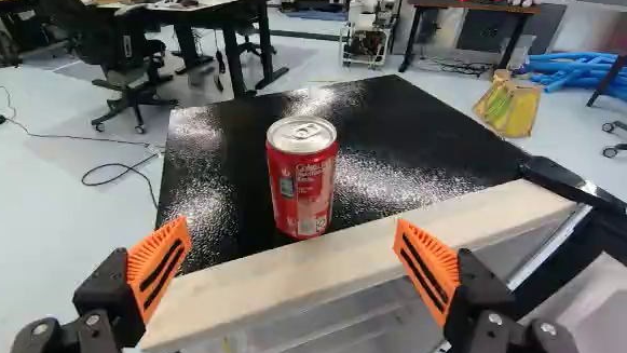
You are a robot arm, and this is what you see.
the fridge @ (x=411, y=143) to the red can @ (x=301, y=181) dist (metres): 0.237
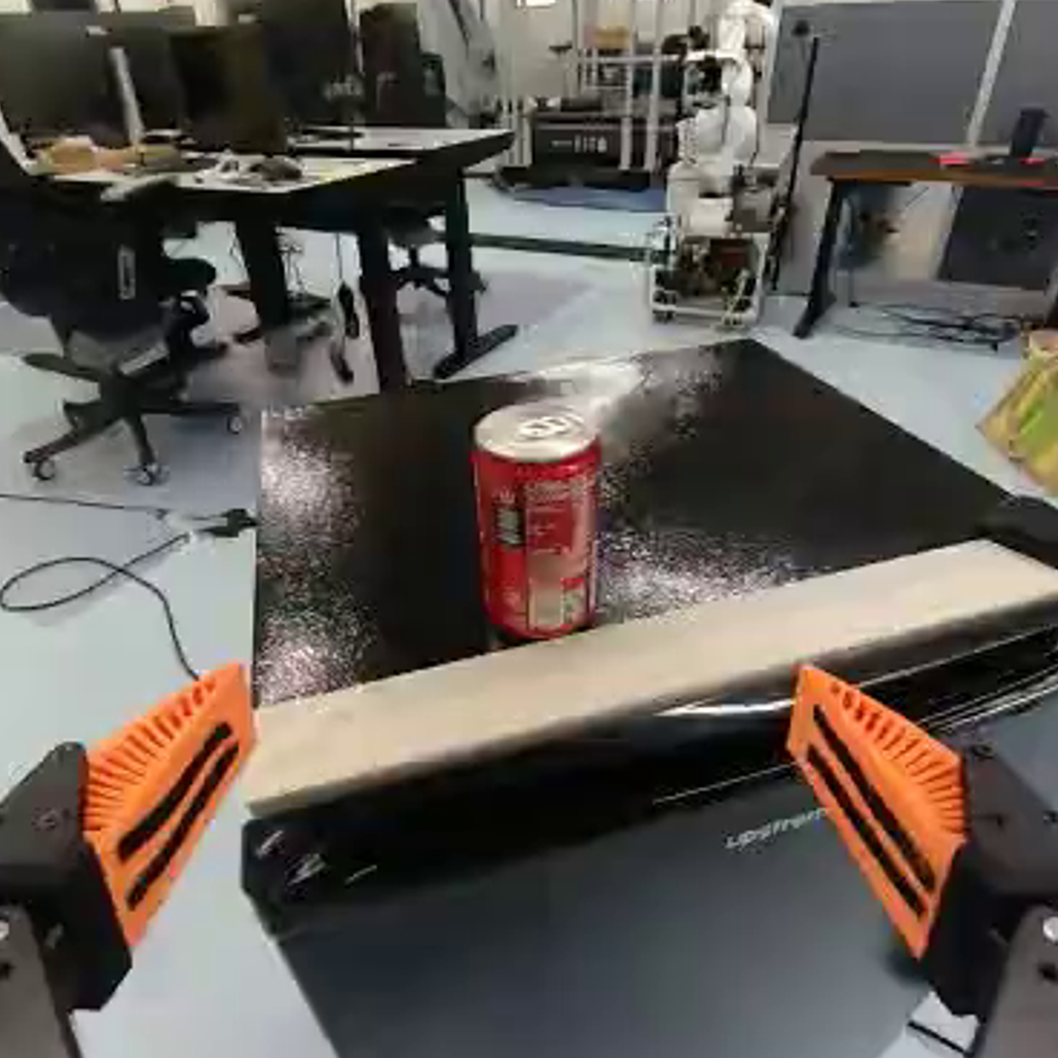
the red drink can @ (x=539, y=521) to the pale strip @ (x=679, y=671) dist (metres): 0.099
